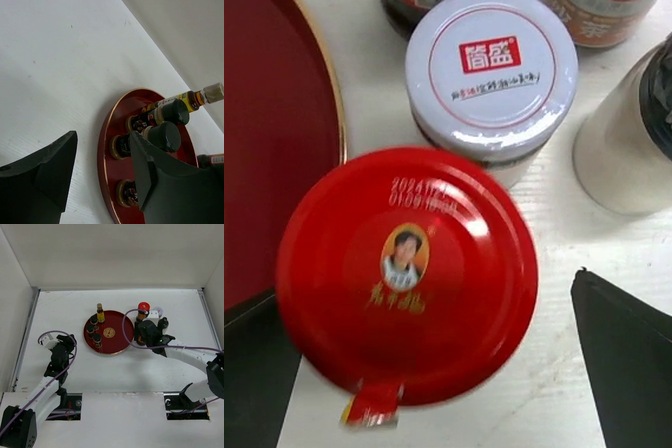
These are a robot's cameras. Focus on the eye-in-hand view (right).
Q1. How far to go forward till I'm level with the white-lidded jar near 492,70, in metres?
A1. 0.065m

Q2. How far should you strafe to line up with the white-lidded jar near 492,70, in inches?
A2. right by 0.7in

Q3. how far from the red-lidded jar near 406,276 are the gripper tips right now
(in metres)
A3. 0.039m

